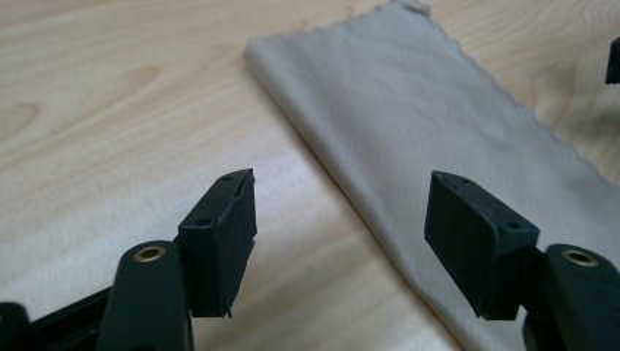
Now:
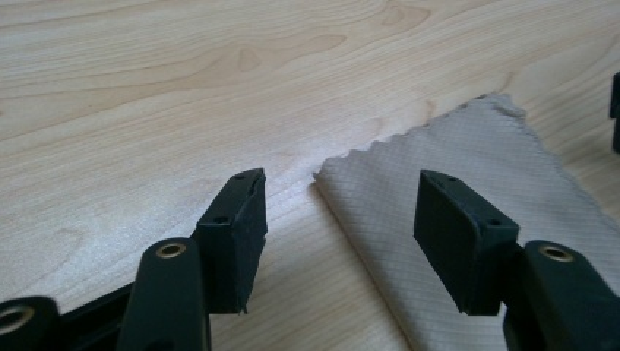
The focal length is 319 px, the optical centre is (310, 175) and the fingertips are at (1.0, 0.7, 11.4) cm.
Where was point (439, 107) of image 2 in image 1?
[357, 10]
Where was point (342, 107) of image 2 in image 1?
[270, 11]
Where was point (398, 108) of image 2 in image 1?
[322, 12]
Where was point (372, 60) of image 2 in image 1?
out of view
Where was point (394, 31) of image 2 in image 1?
out of view
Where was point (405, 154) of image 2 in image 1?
[325, 41]
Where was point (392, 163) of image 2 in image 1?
[313, 47]
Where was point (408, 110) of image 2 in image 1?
[331, 13]
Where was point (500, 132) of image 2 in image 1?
[412, 27]
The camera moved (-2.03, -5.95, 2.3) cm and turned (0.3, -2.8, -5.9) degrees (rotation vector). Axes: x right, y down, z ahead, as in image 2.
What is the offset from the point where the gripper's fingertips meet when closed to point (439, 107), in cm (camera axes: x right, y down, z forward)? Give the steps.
Same point in image 1: (357, 10)
Lens distortion: small
Without the rotation = (357, 10) rotated by (-0.3, 2.8, 5.9) degrees = (390, 17)
Shift in y = 17 − 107 = -90 px
Pixels from centre = 17 − 175 = -158 px
Depth = (focal length × move down − pixels from centre × move ahead) / shift = (319 × (-5.95) − (-158) × 2.3) / (-90) = (-1898.05 − (-363.4)) / (-90) = -1534.65 / (-90) = 17.1 cm
Right of the camera = (x − centre x) × depth / focal length = (439 − 310) × 17.1 / 319 = 6.9 cm
Down from the camera = (y − centre y) × depth / focal length = (107 − 175) × 17.1 / 319 = -3.6 cm
From the fingertips = (right, down, depth) − fingertips = (6.9, -3.6, 17.1) − (1.0, 0.7, 11.4) = (5.9, -4.3, 5.7) cm
If I closed now, would that point be between the fingertips? no
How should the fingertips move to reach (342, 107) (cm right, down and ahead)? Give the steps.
Same point in image 1: (270, 11)
Lens distortion: small
Without the rotation = (270, 11) rotated by (-0.3, 2.8, 5.9) degrees = (303, 11)
Shift in y = 11 − 107 = -96 px
Pixels from centre = 11 − 175 = -164 px
Depth = (focal length × move down − pixels from centre × move ahead) / shift = (319 × (-5.95) − (-164) × 2.3) / (-96) = (-1898.05 − (-377.2)) / (-96) = -1520.85 / (-96) = 15.8 cm
Right of the camera = (x − centre x) × depth / focal length = (342 − 310) × 15.8 / 319 = 1.6 cm
Down from the camera = (y − centre y) × depth / focal length = (107 − 175) × 15.8 / 319 = -3.4 cm
From the fingertips = (right, down, depth) − fingertips = (1.6, -3.4, 15.8) − (1.0, 0.7, 11.4) = (0.6, -4.1, 4.4) cm
If I closed now, would that point be between the fingertips? no
